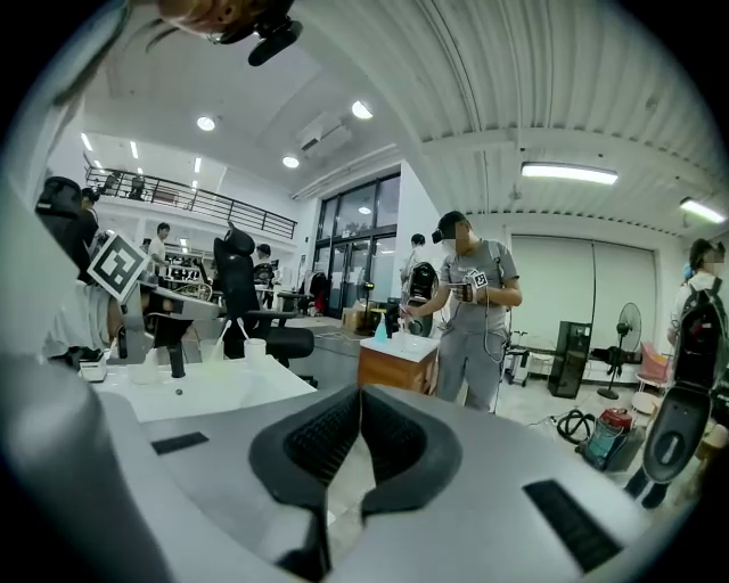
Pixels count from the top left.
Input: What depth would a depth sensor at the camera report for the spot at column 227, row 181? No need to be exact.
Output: Roughly 3.9 m from the viewpoint.
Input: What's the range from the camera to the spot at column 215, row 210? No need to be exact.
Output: It's roughly 3.8 m from the lens.
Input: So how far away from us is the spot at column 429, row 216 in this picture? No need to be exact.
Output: Roughly 3.3 m.
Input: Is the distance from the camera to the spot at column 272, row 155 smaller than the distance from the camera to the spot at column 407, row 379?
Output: No.
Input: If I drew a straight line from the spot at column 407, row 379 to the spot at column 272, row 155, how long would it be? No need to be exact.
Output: Approximately 6.7 m.
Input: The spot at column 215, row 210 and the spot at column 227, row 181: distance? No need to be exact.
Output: I get 1.0 m.
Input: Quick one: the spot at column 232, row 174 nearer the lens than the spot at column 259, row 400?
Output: No.
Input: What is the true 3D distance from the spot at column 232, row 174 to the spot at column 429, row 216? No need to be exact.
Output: My estimate is 6.1 m.
